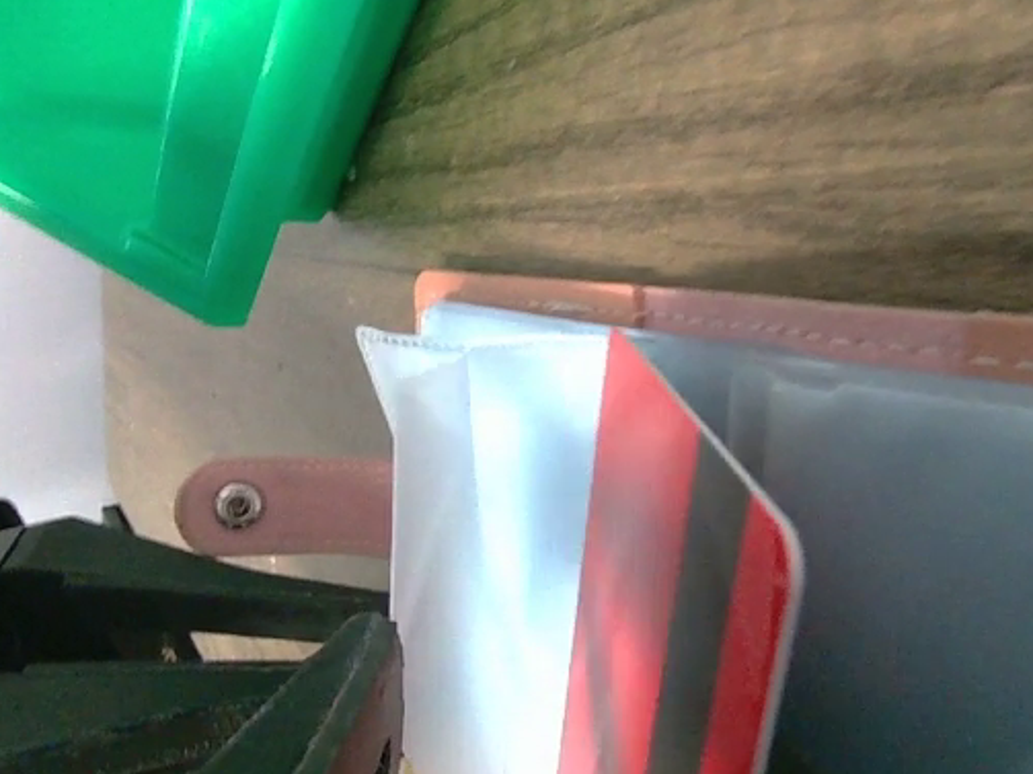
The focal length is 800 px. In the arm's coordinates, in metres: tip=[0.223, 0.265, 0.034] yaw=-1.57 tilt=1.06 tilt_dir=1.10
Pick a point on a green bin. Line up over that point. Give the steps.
Green bin: pixel (185, 35)
Going straight down, the gripper lands at: (655, 630)
Gap right in the picture: about -0.066 m
Gap up in the picture: about 0.091 m
Picture right, in the arm's axes = (cos(yaw), sin(yaw)) = (cos(-1.57), sin(-1.57)) = (0.001, -1.000)
Picture up, in the arm's axes = (-sin(yaw), cos(yaw)) = (1.000, 0.001)
Move = gap right * picture right + gap up * picture up = -0.066 * (0.001, -1.000) + 0.091 * (1.000, 0.001) = (0.091, 0.066) m
Goal = tip + move = (0.223, 0.265) + (0.091, 0.066) = (0.314, 0.331) m
Length of the move = sqrt(0.091^2 + 0.066^2) = 0.112 m
Lined up before the move (within 0.02 m)? 0.112 >= 0.02, so no
